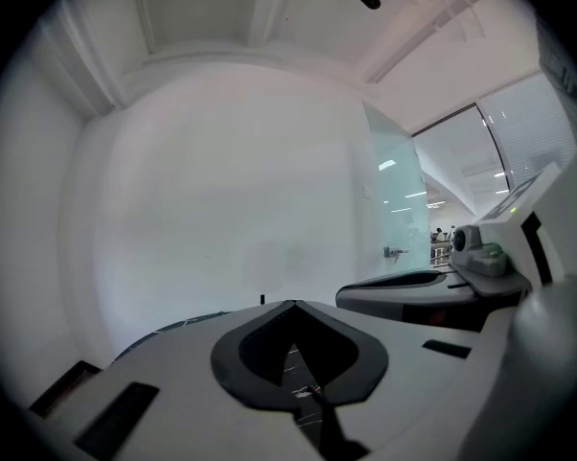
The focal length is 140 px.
Of the two, pixel (284, 292) and pixel (385, 218), the farther is pixel (385, 218).
The distance from the camera to pixel (288, 135) is 814 millimeters.
The z-distance from the camera to pixel (286, 196) is 787 millimeters.
Pixel (259, 268) appears at a camera distance of 447 millimeters.
distance from pixel (385, 218) to pixel (288, 135) is roughly 878 millimeters
In camera coordinates, pixel (206, 169) has a depth of 667 millimeters.
